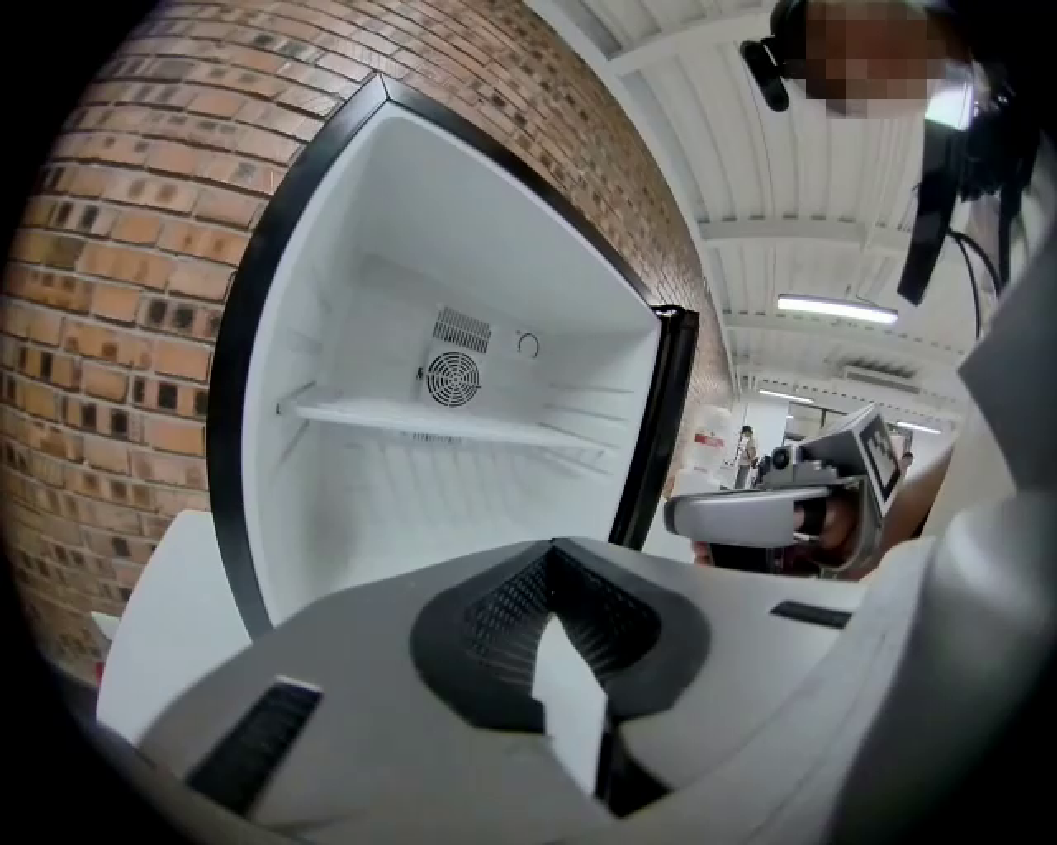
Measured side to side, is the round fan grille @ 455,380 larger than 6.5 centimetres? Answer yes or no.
Yes
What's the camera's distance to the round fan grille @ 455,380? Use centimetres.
37.1 centimetres
